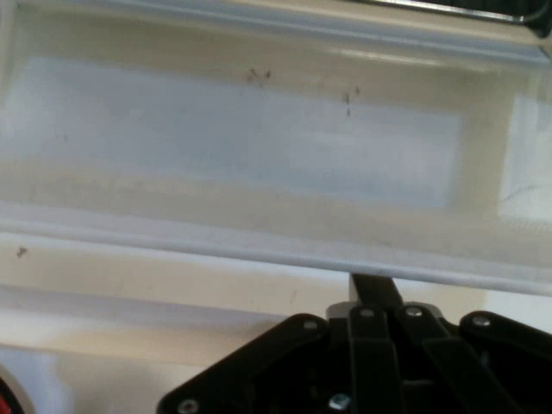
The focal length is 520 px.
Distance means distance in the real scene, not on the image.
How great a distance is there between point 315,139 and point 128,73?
14.9 centimetres

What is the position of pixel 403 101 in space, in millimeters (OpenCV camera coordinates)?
(99, -82, 408)

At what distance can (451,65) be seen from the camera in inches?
16.44

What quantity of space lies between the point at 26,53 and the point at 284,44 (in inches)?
7.63

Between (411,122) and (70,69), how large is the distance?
0.856 feet

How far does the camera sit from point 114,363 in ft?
1.18

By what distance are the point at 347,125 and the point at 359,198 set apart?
0.192 feet

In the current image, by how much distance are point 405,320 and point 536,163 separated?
0.32 m

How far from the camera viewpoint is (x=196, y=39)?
16.01 inches

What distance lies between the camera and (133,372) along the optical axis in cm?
35.8

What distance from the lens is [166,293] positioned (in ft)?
1.19

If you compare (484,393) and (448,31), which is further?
(448,31)

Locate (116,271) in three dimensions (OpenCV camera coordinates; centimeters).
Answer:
(-11.0, 4.5, 36.2)

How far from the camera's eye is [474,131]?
406 mm

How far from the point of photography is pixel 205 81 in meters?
0.40

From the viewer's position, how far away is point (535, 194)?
0.40 meters

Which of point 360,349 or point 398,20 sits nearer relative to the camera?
point 360,349

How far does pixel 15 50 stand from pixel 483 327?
38.7 centimetres

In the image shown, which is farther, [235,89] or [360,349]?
[235,89]

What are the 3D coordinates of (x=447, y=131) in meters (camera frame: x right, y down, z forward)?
(0.131, -0.058, 0.404)

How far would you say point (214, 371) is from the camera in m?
0.11
